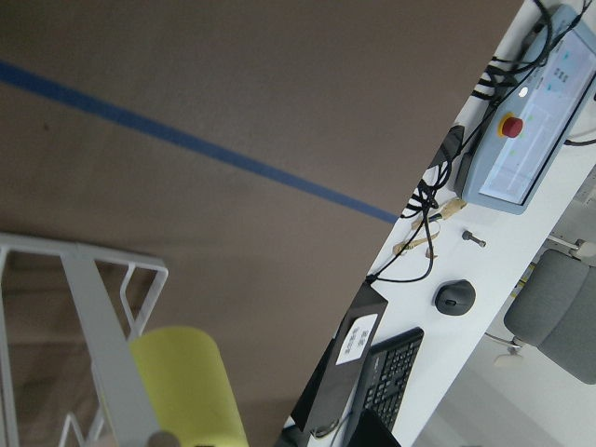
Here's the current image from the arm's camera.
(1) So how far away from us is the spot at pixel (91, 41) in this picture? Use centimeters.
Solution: around 23.7 centimeters
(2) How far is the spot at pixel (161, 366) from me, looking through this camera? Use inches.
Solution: around 9.3 inches
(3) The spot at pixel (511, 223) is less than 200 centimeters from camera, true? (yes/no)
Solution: yes
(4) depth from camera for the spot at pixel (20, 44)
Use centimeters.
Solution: around 22.1 centimeters
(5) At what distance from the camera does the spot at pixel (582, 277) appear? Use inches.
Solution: around 68.5 inches
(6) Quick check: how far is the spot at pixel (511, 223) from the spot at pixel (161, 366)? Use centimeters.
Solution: around 79.6 centimeters
